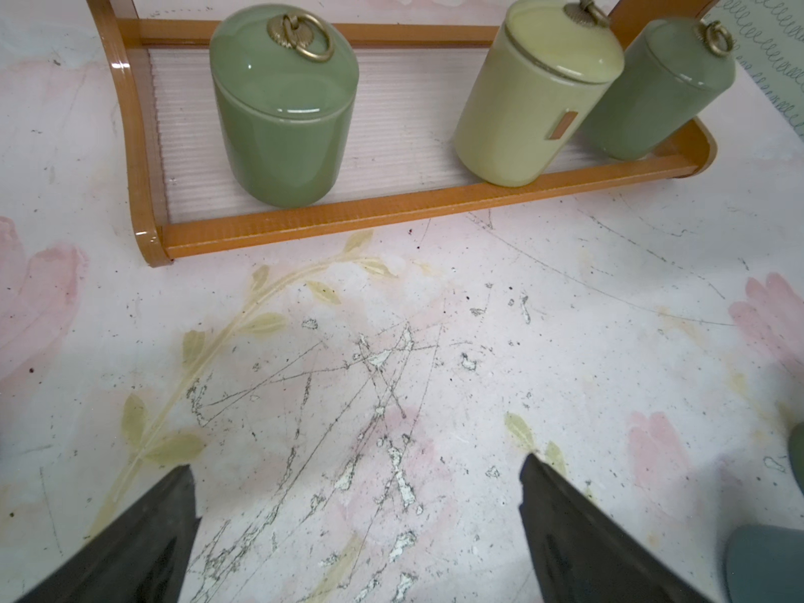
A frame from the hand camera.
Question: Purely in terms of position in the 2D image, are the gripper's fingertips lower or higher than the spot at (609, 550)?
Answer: higher

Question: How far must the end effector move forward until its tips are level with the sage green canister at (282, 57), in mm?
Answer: 123 millimeters

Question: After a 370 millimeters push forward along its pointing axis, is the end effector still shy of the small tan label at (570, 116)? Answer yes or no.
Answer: no

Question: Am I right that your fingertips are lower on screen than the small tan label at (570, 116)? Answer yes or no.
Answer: yes

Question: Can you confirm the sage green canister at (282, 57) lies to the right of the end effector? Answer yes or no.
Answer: no

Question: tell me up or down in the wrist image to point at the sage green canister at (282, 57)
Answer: up

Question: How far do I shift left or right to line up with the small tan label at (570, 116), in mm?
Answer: right 131 millimeters

